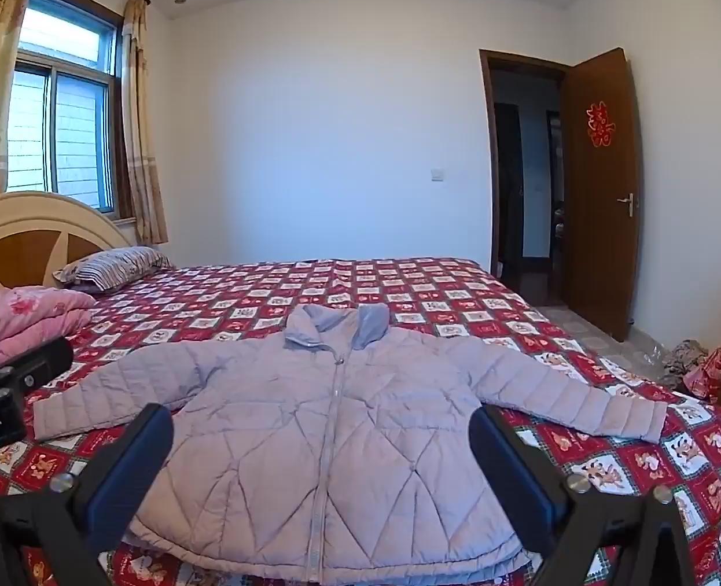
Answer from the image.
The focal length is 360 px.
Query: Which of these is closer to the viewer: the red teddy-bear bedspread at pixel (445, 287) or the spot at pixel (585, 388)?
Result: spot at pixel (585, 388)
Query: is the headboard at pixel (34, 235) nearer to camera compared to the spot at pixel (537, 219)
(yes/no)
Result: Yes.
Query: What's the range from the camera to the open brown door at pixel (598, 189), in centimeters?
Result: 215.0
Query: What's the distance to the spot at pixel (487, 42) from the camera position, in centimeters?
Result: 213.7
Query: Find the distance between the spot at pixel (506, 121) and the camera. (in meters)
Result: 3.725
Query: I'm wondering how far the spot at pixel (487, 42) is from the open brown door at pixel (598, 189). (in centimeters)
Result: 138.5
